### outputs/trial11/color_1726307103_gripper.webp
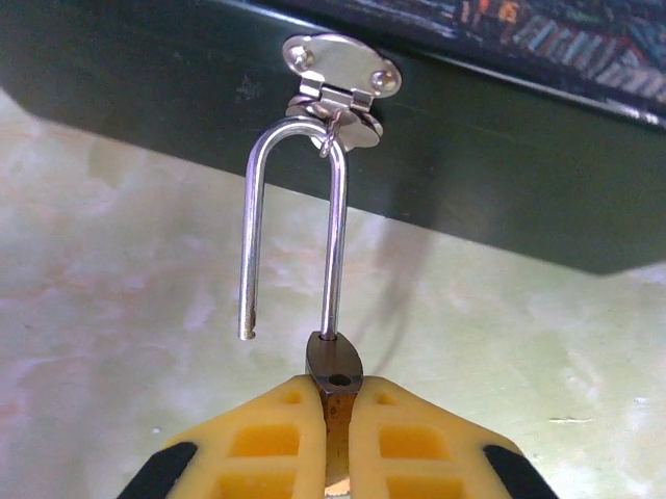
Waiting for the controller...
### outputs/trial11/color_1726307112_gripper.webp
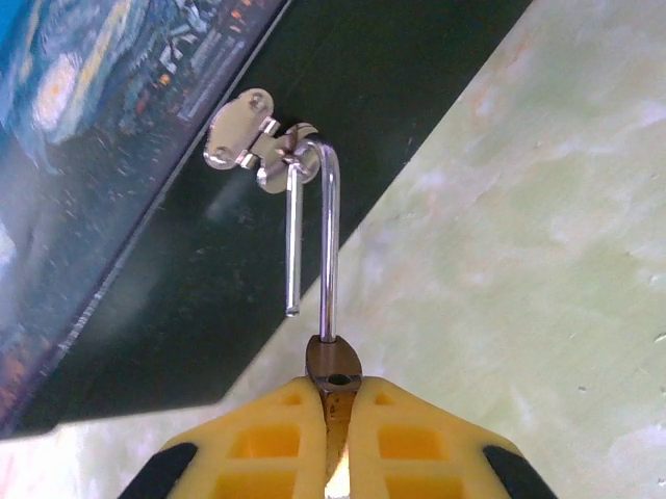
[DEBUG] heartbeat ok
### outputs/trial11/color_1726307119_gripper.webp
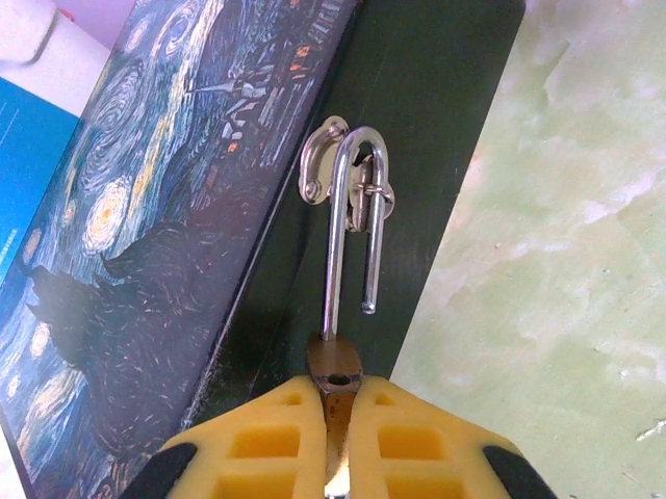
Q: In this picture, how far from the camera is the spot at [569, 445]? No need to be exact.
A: 0.12 meters
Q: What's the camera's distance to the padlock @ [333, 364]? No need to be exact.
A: 0.09 meters
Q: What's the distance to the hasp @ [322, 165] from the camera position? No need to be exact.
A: 0.10 meters
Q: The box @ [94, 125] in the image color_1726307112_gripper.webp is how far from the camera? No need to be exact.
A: 0.13 meters
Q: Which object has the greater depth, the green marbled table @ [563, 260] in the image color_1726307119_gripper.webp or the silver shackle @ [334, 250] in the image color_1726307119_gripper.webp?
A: the green marbled table
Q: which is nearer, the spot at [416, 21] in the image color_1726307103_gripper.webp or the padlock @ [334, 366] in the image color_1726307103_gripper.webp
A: the spot at [416, 21] in the image color_1726307103_gripper.webp
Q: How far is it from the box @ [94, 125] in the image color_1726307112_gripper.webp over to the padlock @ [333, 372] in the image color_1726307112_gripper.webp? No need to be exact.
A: 0.11 meters
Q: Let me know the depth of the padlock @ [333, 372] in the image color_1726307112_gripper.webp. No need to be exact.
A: 0.09 meters
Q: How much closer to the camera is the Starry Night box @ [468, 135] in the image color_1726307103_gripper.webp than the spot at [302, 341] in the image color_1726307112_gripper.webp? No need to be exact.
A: 0.08 meters
